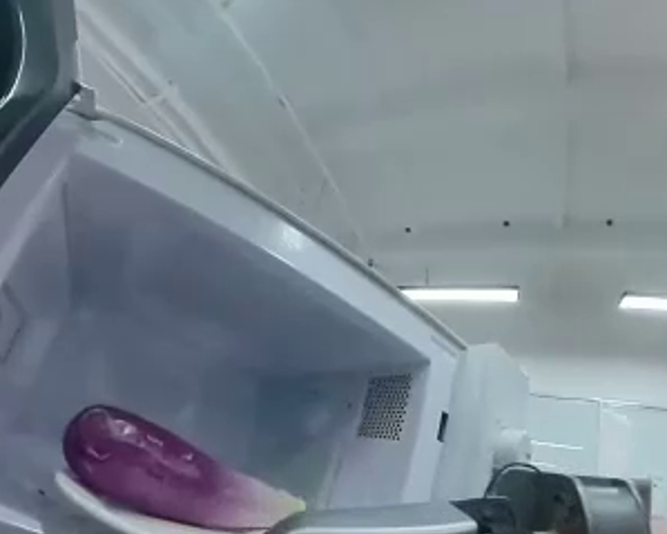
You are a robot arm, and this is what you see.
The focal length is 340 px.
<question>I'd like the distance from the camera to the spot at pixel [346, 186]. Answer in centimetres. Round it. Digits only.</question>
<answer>371</answer>
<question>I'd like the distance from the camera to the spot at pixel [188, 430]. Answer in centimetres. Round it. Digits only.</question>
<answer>35</answer>
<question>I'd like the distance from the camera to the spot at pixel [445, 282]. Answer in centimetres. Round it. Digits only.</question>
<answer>425</answer>
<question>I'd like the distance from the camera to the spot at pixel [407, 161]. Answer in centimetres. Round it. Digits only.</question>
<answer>338</answer>
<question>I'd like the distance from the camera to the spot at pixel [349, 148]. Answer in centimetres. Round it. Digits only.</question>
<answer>336</answer>
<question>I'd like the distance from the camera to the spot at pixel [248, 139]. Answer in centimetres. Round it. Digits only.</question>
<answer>296</answer>
